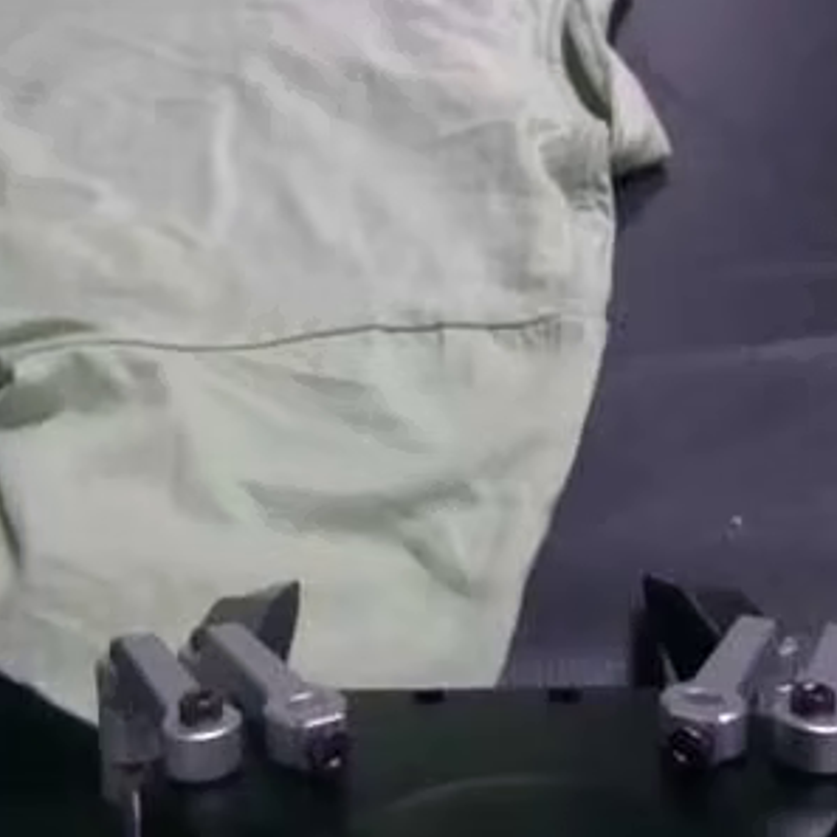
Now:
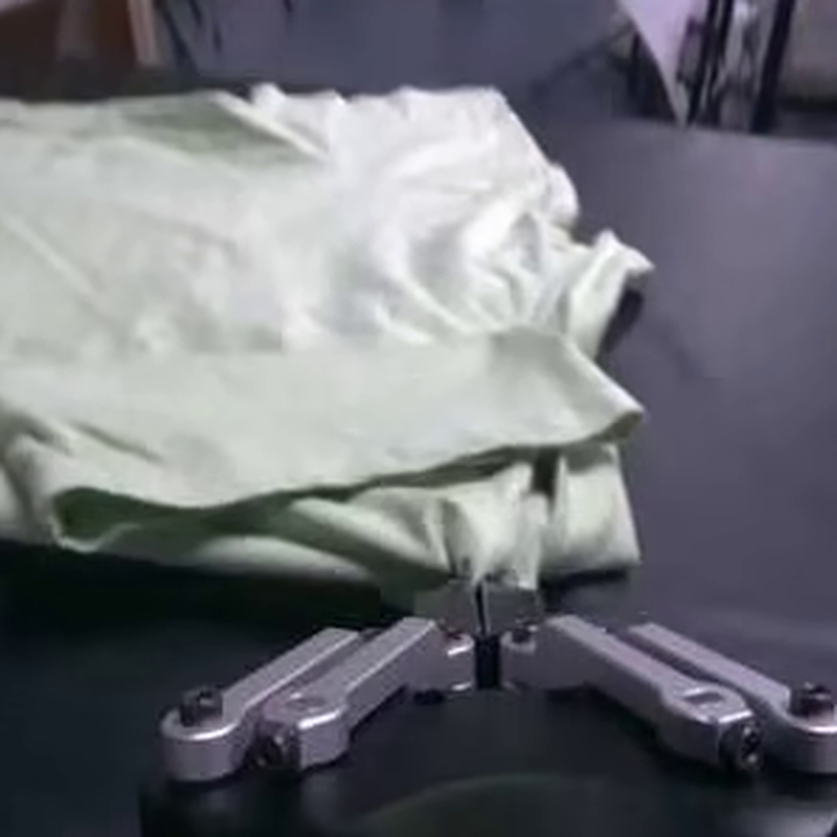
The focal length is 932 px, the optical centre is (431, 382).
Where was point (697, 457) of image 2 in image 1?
[684, 159]
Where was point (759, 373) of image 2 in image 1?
[721, 83]
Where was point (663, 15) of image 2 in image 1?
out of view
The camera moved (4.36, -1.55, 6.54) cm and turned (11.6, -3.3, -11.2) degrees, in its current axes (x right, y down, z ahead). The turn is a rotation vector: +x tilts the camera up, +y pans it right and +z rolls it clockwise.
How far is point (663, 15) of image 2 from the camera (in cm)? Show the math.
In image 1: out of view, so can't triangulate
Depth by eye ≈ 302.4 cm
